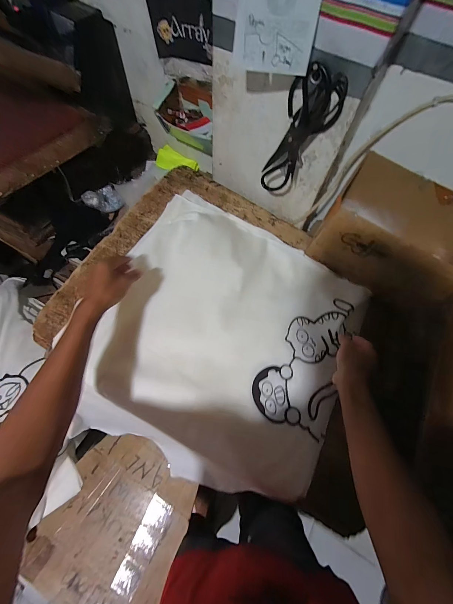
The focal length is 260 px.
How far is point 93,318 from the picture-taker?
0.40 metres

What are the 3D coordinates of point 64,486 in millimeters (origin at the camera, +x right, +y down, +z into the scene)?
(-395, 450, 626)

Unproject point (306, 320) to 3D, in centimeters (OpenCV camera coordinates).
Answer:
(19.1, 4.5, 61.3)

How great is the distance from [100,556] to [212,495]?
0.67 meters

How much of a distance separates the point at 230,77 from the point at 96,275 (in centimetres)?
49.3

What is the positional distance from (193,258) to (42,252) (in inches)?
23.16

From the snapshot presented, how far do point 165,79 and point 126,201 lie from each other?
1.248ft

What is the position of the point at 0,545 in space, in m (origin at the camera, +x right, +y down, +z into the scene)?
(-0.205, 0.221, 0.233)

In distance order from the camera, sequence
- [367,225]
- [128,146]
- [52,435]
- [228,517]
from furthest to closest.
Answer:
[228,517] → [128,146] → [367,225] → [52,435]

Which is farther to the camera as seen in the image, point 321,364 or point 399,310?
point 399,310

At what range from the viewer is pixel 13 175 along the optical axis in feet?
2.05

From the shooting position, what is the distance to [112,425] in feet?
2.73

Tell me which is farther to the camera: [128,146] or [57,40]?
[128,146]

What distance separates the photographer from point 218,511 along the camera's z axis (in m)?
1.12

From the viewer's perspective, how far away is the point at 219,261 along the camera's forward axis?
0.60 metres

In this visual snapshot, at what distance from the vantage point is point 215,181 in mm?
756

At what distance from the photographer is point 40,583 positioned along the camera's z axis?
55.7 cm

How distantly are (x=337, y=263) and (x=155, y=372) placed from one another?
1.688 ft

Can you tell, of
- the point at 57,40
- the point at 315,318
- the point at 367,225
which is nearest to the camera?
the point at 367,225

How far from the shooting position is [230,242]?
63.0 centimetres

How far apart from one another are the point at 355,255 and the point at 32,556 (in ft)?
3.31

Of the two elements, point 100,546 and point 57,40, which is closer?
point 100,546

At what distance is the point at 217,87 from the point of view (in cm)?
56.5
